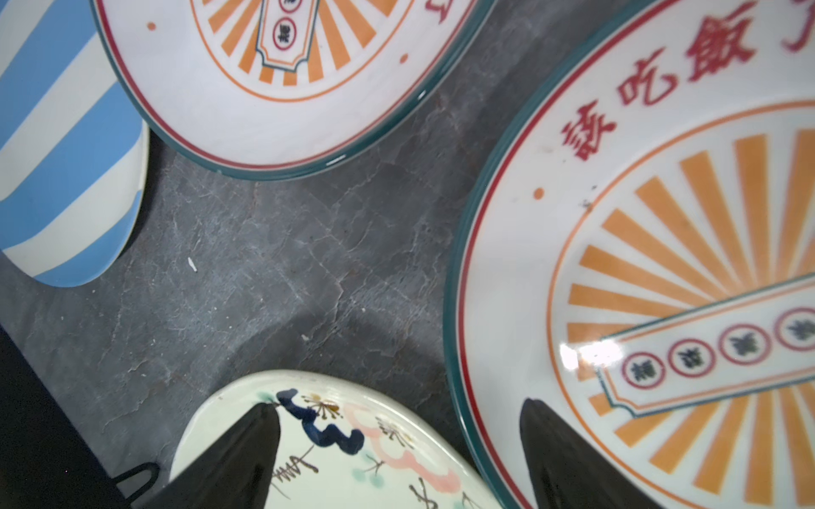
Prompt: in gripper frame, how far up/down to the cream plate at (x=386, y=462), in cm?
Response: Down by 5.5 centimeters.

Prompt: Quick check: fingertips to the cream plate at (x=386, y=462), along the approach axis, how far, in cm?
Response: 1.7 centimeters.

